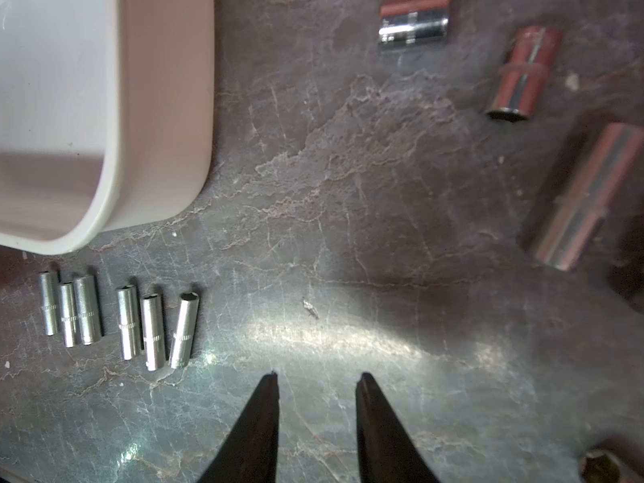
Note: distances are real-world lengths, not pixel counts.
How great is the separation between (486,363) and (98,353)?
0.265 m

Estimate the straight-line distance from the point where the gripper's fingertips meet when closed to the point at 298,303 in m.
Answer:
0.057

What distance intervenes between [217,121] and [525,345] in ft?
0.592

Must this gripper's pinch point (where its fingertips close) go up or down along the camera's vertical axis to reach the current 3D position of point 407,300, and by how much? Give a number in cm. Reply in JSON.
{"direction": "up", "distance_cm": 2.3}

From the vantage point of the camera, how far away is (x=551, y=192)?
108mm

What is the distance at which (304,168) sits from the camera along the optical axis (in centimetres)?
13.8

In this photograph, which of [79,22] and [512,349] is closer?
[512,349]

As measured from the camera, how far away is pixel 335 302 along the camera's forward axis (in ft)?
0.465

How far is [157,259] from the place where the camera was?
6.96 inches

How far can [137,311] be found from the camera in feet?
0.606

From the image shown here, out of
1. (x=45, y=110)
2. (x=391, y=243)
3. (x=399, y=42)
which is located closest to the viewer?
(x=399, y=42)

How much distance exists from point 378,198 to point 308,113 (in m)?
0.052

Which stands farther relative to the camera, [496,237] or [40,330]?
[40,330]

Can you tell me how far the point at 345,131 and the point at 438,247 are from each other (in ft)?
0.217

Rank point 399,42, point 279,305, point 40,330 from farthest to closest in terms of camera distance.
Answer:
point 40,330
point 279,305
point 399,42

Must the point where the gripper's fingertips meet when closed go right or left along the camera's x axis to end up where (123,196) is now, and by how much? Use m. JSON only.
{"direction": "left", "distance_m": 0.072}

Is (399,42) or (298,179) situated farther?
(298,179)

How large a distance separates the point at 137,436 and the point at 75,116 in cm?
22.3

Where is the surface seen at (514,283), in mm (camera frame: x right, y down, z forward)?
(80, 16, 116)

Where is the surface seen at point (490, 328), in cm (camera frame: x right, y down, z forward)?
(7.3, 3.5, 12.1)

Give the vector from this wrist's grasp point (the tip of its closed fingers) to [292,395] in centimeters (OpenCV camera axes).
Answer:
(-1.5, 3.3, 6.1)

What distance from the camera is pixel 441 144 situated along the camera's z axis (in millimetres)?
118

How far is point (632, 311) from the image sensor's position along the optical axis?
10.6 centimetres

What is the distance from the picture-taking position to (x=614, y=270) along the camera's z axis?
0.347ft

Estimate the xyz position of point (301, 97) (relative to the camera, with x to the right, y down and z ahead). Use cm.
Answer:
(-1.0, -6.7, 13.3)

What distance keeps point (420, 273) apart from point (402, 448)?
7.5 cm

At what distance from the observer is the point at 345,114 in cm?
12.8
